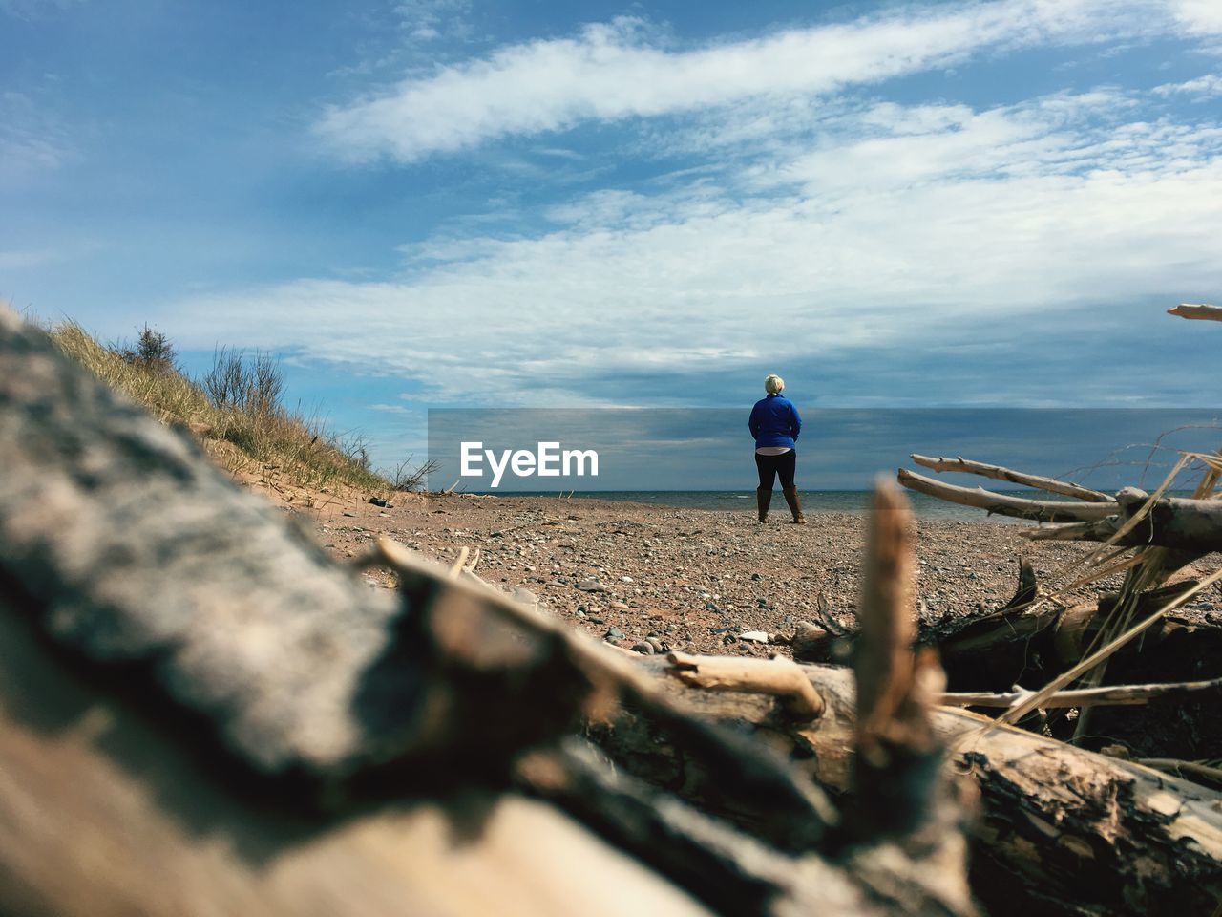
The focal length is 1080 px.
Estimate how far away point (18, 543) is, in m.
0.713
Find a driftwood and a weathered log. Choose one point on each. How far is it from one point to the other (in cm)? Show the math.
Driftwood: at (1011, 477), depth ≈ 159.7 cm
Weathered log: at (1007, 501), depth ≈ 146.8 cm
Gap in the image plane ≈ 6.0 cm
Depth gap = 159.7 − 146.8 = 12.9 cm
Straight-line distance = √(gap in the image plane² + depth gap²) = √(6.0² + 12.9²) = 14.2 cm
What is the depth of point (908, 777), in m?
0.737
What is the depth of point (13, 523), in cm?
71.9
